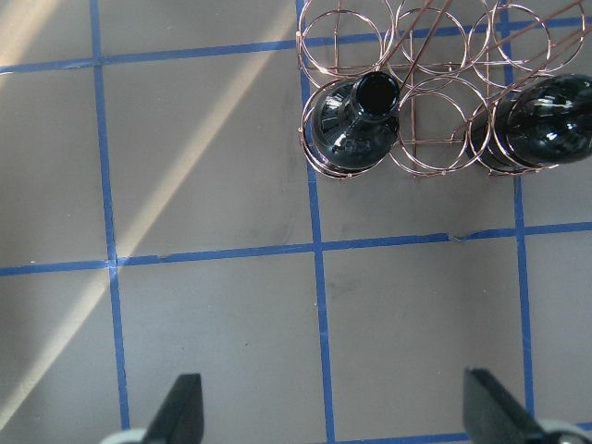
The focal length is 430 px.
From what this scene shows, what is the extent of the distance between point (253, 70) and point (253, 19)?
0.059 m

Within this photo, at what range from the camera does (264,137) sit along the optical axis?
0.499 metres

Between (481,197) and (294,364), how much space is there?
0.964 feet

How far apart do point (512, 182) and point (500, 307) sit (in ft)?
0.480

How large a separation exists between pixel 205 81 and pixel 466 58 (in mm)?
302

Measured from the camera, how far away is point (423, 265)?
0.500 metres

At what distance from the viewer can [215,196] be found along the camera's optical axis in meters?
0.502

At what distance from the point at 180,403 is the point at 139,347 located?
428mm

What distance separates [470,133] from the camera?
46.2 centimetres

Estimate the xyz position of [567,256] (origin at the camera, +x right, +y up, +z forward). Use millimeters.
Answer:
(310, -43, 496)

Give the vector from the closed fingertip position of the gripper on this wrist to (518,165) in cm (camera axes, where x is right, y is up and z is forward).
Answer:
(19.0, 11.0, 23.6)

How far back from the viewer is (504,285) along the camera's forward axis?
0.499 metres

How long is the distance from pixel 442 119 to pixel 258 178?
0.735 feet

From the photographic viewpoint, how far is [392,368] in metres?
0.503

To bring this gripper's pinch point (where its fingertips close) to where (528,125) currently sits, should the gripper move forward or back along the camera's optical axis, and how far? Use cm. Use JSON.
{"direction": "forward", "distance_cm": 19.1}

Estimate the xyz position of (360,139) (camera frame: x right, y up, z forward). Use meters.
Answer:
(0.044, 0.060, 0.321)

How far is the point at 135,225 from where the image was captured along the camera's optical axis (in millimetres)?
504

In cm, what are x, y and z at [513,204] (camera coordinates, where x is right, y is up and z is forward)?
(24.7, 1.7, 49.6)

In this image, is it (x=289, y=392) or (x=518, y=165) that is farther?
(x=289, y=392)

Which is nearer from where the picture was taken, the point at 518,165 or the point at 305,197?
the point at 518,165

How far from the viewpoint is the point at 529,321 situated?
499 millimetres

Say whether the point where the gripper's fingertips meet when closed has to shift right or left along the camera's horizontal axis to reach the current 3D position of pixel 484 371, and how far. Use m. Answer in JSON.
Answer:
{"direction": "right", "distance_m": 0.050}

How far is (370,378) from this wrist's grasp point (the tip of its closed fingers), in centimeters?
37.4

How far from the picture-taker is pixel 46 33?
0.500m
